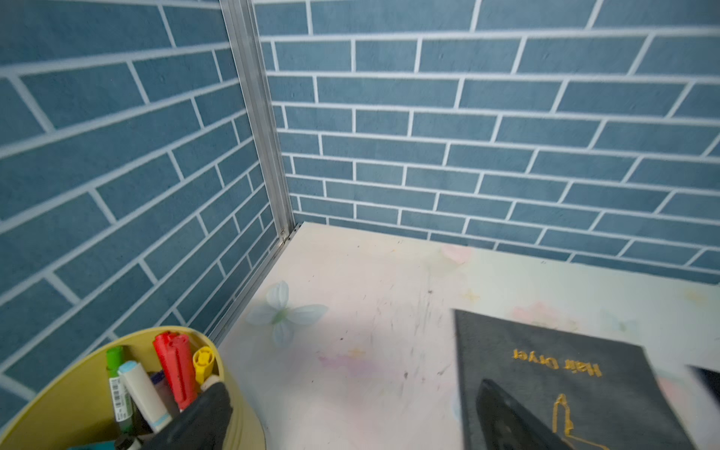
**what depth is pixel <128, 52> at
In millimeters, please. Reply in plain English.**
Pixel <128, 52> lies at roughly 251mm from the camera.

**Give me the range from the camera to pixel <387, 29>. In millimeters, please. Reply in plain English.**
The camera is separated from pixel <387, 29> by 300mm.

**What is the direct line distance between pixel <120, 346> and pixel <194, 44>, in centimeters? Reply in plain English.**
The real-world distance between pixel <120, 346> and pixel <194, 44> is approximately 33.2cm.

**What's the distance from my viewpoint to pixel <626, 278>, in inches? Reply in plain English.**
Relative to the camera, pixel <626, 278> sits at a depth of 15.8in.

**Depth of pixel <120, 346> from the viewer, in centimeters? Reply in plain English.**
Relative to the camera, pixel <120, 346> sits at a depth of 18.2cm.

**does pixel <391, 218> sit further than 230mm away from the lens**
Yes

